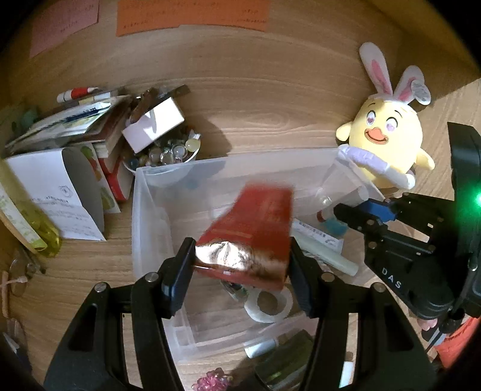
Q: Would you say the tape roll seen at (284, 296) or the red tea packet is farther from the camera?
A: the tape roll
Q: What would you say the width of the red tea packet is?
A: 50mm
